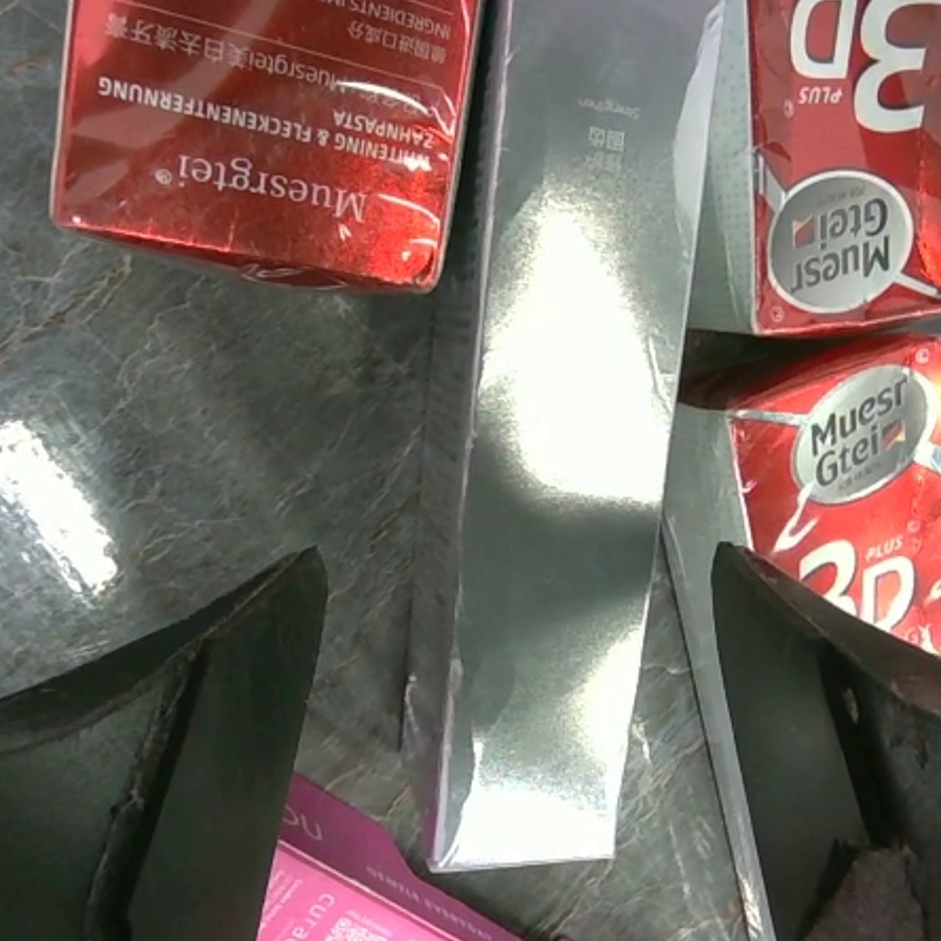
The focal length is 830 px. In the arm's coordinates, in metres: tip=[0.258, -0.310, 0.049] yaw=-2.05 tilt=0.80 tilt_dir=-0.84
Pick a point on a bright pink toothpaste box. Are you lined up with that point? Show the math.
Bright pink toothpaste box: at (347, 906)
Spot straight below the gripper: (517, 569)
Error right in the image ≈ -0.032 m
Error up in the image ≈ -0.065 m
Image right, in the arm's axes = (cos(yaw), sin(yaw)) = (cos(-2.05), sin(-2.05)) = (-0.461, -0.887)
Image up, in the arm's axes = (-sin(yaw), cos(yaw)) = (0.887, -0.461)
Move = error right × image right + error up × image up = -0.032 × (-0.461, -0.887) + (-0.065) × (0.887, -0.461) = (-0.043, 0.058) m
New position = tip + move = (0.258, -0.310) + (-0.043, 0.058) = (0.215, -0.252) m
Length of the move = √((-0.043)² + 0.058²) = 0.072 m
Lined up (within 0.02 m)? 0.072 ≥ 0.02, so no
